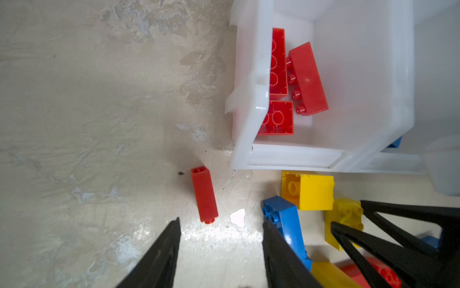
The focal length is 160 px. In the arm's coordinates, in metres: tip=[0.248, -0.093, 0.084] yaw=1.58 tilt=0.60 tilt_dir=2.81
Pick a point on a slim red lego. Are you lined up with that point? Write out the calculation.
Slim red lego: pixel (203, 188)
Spot straight below the gripper: (210, 210)
Offset right in the image ≈ -0.005 m
Offset up in the image ≈ 0.017 m
Image right, in the arm's axes = (cos(yaw), sin(yaw)) = (cos(1.58), sin(1.58)) = (-0.009, 1.000)
Image up, in the arm's axes = (-sin(yaw), cos(yaw)) = (-1.000, -0.009)
Move = offset right × image right + offset up × image up = -0.005 × (-0.009, 1.000) + 0.017 × (-1.000, -0.009) = (-0.017, -0.005) m
Goal = tip + move = (0.248, -0.093) + (-0.017, -0.005) = (0.231, -0.098) m
Length of the move = √((-0.017)² + (-0.005)²) = 0.018 m
Lined up (within 0.02 m)? 0.018 < 0.02, so yes
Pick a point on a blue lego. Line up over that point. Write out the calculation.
Blue lego: pixel (280, 212)
Spot straight below the gripper: (210, 210)
Offset right in the image ≈ 0.067 m
Offset up in the image ≈ -0.007 m
Image right, in the arm's axes = (cos(yaw), sin(yaw)) = (cos(1.58), sin(1.58)) = (-0.009, 1.000)
Image up, in the arm's axes = (-sin(yaw), cos(yaw)) = (-1.000, -0.009)
Move = offset right × image right + offset up × image up = 0.067 × (-0.009, 1.000) + (-0.007) × (-1.000, -0.009) = (0.006, 0.067) m
Goal = tip + move = (0.248, -0.093) + (0.006, 0.067) = (0.254, -0.026) m
Length of the move = √(0.006² + 0.067²) = 0.067 m
Lined up before the move (within 0.02 m)? 0.067 ≥ 0.02, so no
